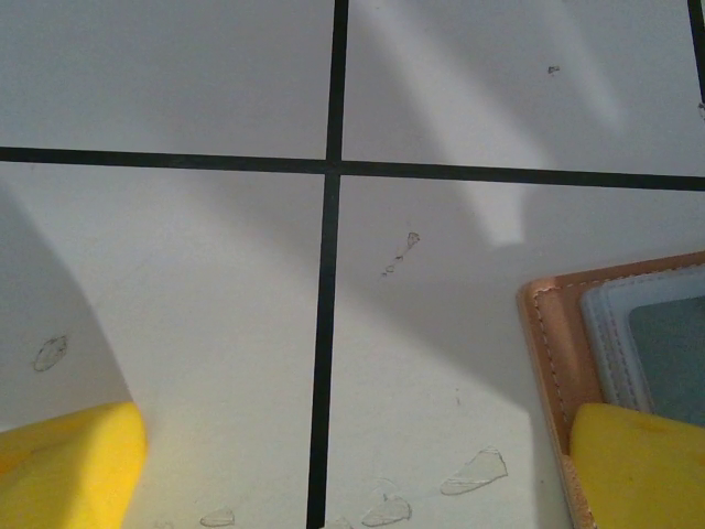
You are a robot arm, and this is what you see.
In this picture, how far from the camera is pixel (478, 64)? I'd estimate 11.7 cm.
Please report the distance between the lens and pixel (139, 356). I'd estimate 9.9 cm.
Pixel (478, 64) from pixel (282, 35), distance? Looks like 5.4 cm.
For this image, determine the depth of pixel (31, 374). The camera is 9.8 cm from pixel (31, 374).
How far does pixel (282, 35) lie from the point of view of this shot? That's 11.8 cm.
please estimate depth for pixel (18, 78) 11.4 cm or so.
How far does pixel (570, 292) lie from the point of view of this shot? Its depth is about 10.1 cm.
